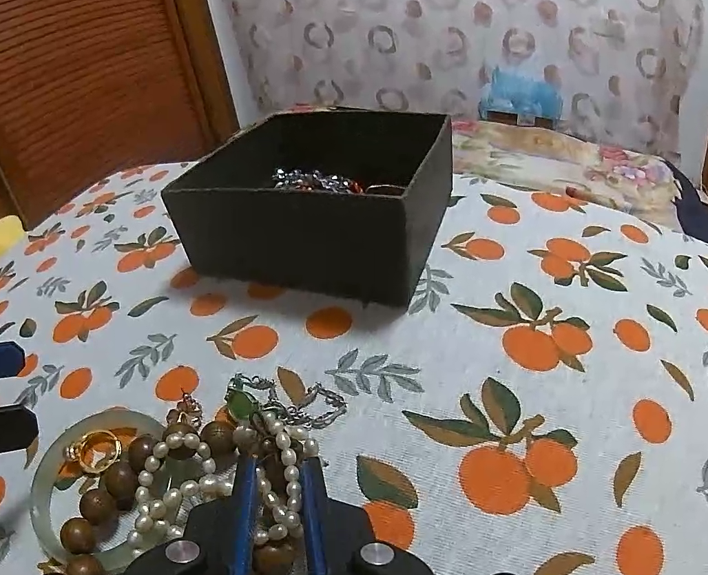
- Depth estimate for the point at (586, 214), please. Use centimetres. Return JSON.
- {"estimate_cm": 25.5}
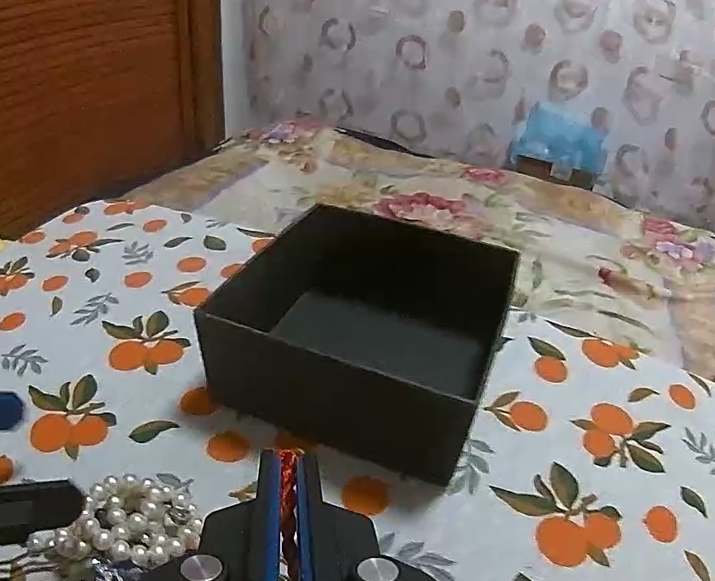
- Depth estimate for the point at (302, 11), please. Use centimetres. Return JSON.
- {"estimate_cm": 197.0}
